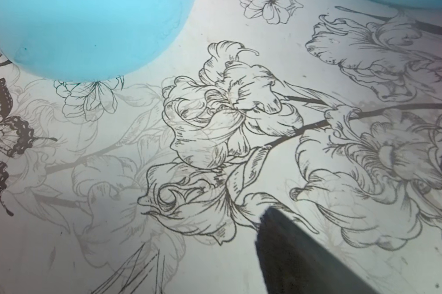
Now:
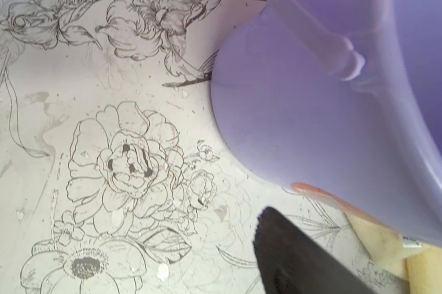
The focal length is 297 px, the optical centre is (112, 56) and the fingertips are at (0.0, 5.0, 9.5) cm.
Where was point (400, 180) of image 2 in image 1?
out of view
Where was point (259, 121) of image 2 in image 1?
out of view
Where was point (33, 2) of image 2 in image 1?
[179, 161]
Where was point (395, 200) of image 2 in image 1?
out of view
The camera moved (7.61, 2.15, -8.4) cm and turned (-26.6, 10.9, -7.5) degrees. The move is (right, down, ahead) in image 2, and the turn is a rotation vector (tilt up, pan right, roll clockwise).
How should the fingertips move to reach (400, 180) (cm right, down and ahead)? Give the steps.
Same point in image 1: out of view, so can't triangulate
Depth by eye: about 12.8 cm
Right of the camera: about 12.5 cm
Down from the camera: about 5.1 cm
From the fingertips = (right, down, depth) - fingertips = (12.5, 5.1, 12.8) - (0.0, 5.0, 9.5) = (12.5, 0.1, 3.3) cm
Between the fingers? no
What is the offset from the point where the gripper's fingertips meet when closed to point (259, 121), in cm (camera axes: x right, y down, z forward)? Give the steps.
Same point in image 1: out of view, so can't triangulate
Depth by eye: about 21.8 cm
Right of the camera: about 10.9 cm
Down from the camera: about 4.5 cm
From the fingertips = (right, down, depth) - fingertips = (10.9, 4.5, 21.8) - (0.0, 5.0, 9.5) = (10.9, -0.5, 12.3) cm
Between the fingers? no
